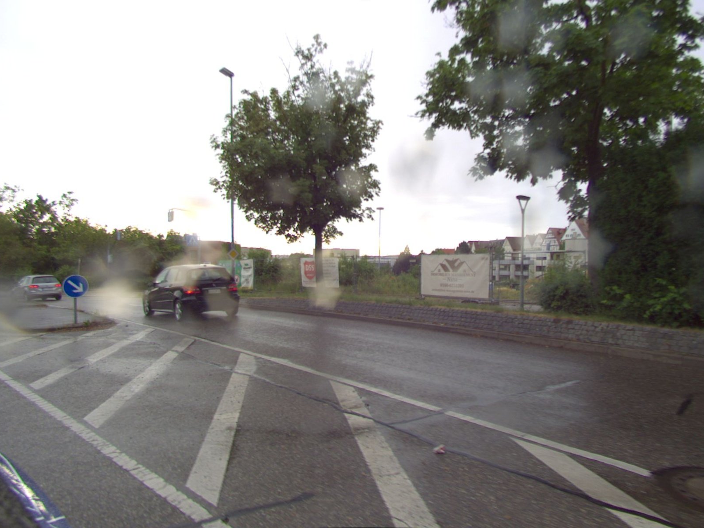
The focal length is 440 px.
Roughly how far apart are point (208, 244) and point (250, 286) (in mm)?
64748

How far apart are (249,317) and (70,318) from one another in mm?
5843

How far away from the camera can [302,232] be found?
16.8 m

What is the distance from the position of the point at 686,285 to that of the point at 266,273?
77.7ft

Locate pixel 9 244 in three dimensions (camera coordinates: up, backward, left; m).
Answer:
(1.99, -46.83, 35.39)

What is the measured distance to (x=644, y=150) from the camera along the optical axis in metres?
7.28

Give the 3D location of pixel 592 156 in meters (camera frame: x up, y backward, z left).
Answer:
(2.40, -9.88, -5.52)

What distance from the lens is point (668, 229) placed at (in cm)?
727

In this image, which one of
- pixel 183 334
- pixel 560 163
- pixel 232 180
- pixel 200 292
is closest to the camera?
pixel 183 334

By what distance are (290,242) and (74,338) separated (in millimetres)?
7541

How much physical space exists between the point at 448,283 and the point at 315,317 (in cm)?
781

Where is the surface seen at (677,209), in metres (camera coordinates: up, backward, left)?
(0.86, -6.96, -5.31)

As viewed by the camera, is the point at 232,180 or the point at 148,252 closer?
the point at 232,180

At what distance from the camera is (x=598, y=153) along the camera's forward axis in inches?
387

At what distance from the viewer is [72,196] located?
51.7 metres

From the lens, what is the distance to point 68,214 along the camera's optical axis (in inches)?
2083

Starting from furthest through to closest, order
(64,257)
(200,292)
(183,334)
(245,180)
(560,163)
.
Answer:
(64,257) > (245,180) > (200,292) > (560,163) > (183,334)

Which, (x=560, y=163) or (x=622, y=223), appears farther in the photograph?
(x=560, y=163)

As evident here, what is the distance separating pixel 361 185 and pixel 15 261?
45710 mm

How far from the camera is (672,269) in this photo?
7.20 m

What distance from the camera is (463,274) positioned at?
703 inches

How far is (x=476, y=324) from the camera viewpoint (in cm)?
918
